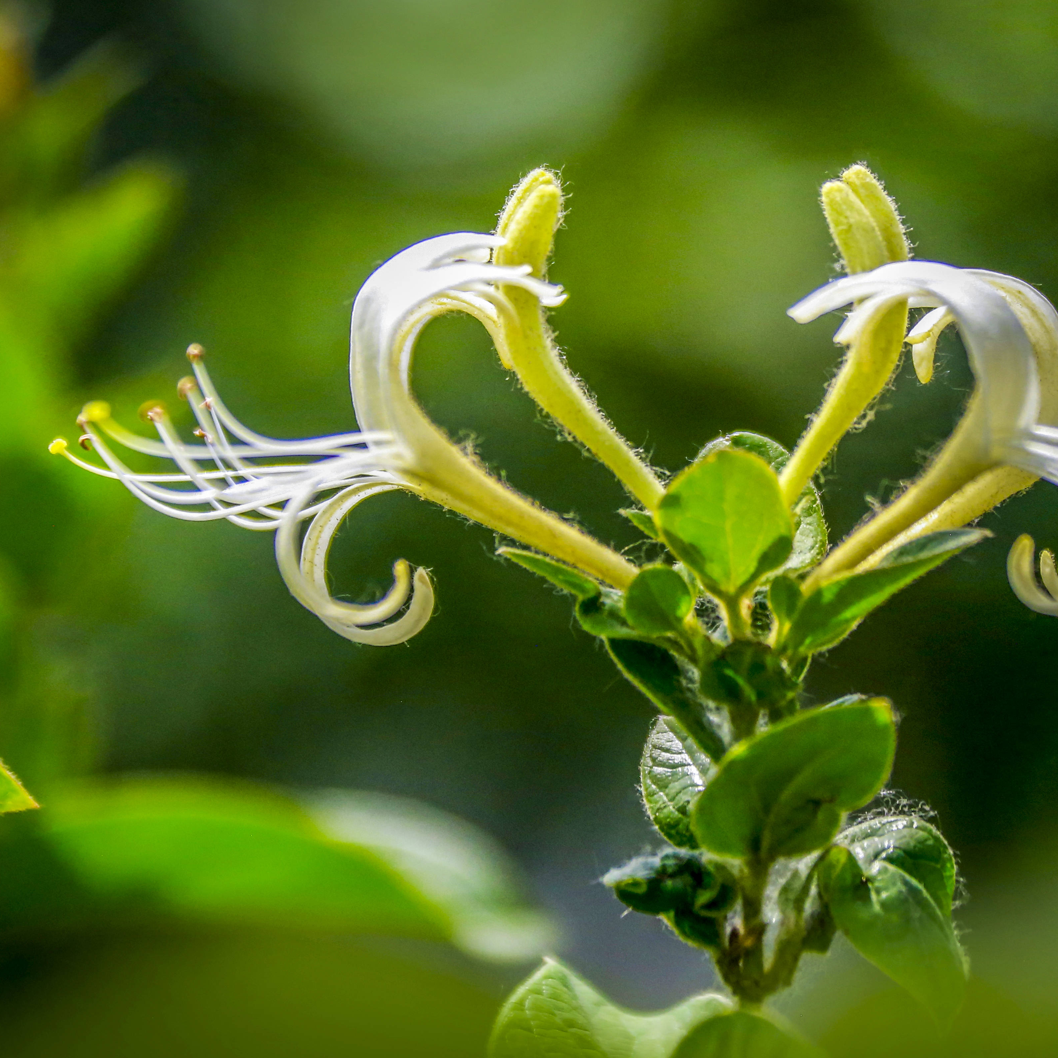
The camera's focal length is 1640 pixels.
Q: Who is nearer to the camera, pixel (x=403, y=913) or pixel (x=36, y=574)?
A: pixel (x=403, y=913)
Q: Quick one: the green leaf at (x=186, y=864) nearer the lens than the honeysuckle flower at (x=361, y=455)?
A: no
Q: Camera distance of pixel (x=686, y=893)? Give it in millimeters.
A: 108
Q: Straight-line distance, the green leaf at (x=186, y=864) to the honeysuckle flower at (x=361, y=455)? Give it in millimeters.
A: 49
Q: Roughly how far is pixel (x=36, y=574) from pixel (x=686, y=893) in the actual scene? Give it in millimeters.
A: 111
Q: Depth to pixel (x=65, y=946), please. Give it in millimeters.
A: 164
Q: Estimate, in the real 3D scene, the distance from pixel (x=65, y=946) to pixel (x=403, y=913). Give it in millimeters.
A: 45
